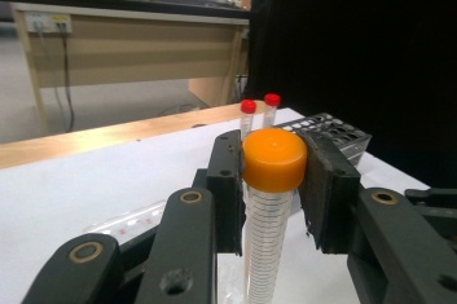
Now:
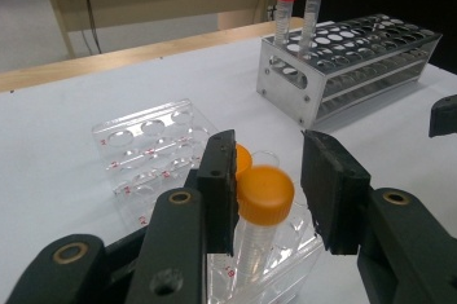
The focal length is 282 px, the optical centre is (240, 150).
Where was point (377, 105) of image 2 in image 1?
hidden
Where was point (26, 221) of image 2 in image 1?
out of view
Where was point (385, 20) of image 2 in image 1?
[328, 119]
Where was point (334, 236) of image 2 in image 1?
on the gripper
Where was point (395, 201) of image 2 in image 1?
on the gripper
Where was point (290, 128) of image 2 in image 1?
hidden
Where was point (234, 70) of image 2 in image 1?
[204, 155]
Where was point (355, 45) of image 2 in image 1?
hidden
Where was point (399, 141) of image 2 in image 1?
hidden
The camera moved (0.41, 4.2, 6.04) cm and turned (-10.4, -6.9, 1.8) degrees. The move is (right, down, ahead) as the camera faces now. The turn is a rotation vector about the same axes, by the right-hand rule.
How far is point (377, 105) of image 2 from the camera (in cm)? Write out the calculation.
In image 1: hidden, so can't triangulate
Depth by eye: about 37.9 cm
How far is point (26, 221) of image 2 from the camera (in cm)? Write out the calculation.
In image 1: out of view, so can't triangulate
Depth by eye: about 22.2 cm
